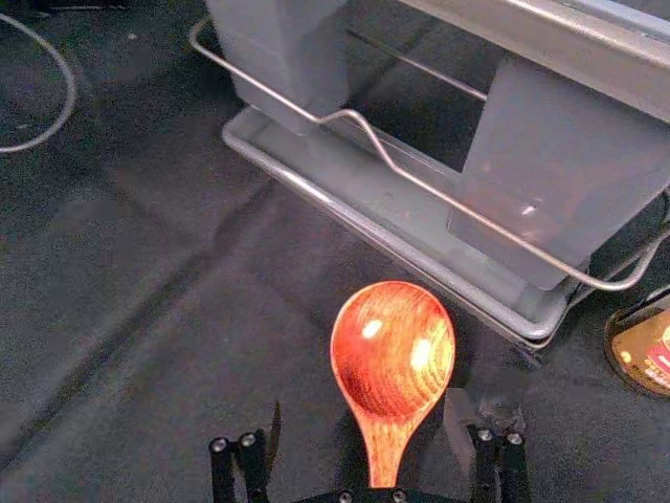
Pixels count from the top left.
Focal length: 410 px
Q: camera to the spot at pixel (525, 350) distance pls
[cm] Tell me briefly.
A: 21.7 cm, roughly.
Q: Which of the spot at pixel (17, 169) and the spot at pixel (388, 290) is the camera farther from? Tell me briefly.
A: That's the spot at pixel (17, 169).
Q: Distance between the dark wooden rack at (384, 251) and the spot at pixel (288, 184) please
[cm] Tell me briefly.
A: I can't see the dark wooden rack here.
